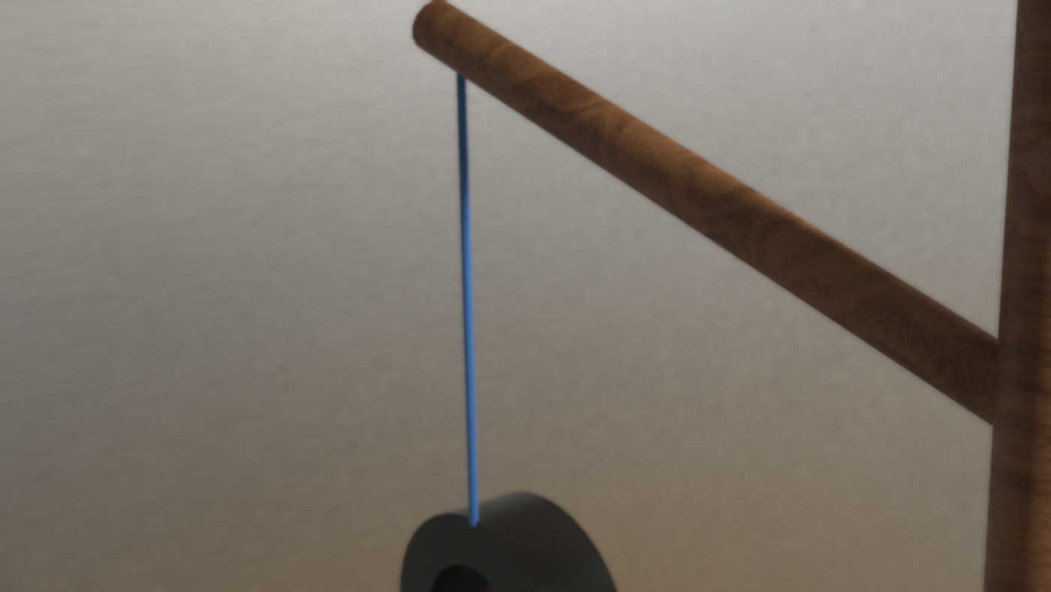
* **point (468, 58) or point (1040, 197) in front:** Point (1040, 197)
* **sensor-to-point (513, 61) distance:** 25.0 cm
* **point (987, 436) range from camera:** 129.1 cm
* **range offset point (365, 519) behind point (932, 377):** 47.9 cm
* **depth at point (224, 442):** 59.8 cm
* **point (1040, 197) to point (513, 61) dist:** 10.4 cm
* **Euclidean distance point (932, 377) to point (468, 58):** 10.7 cm
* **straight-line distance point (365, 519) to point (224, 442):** 10.0 cm
